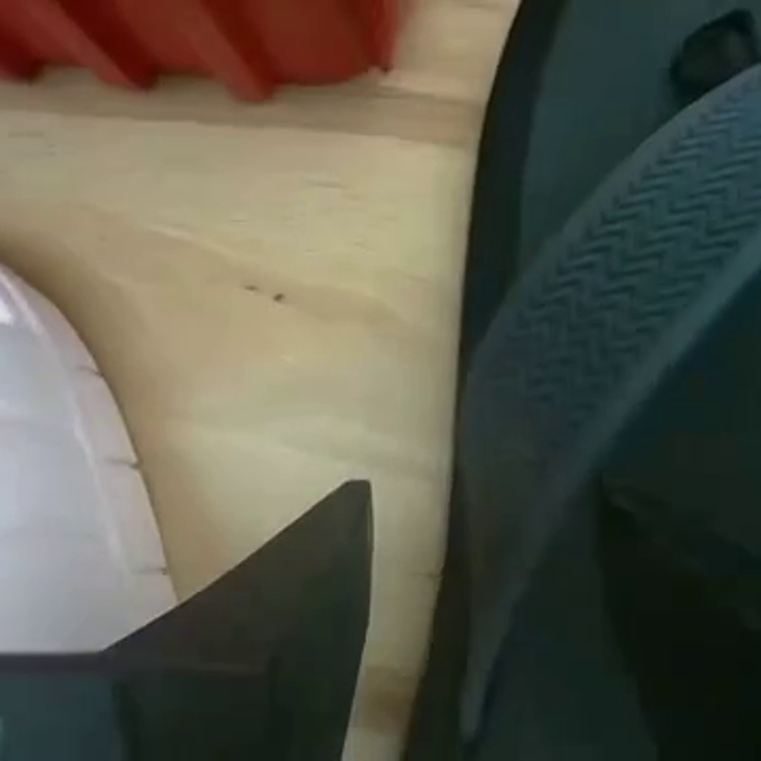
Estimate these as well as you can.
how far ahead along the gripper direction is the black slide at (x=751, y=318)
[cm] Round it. 5 centimetres
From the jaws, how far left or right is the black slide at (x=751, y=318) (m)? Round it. right 0.06 metres
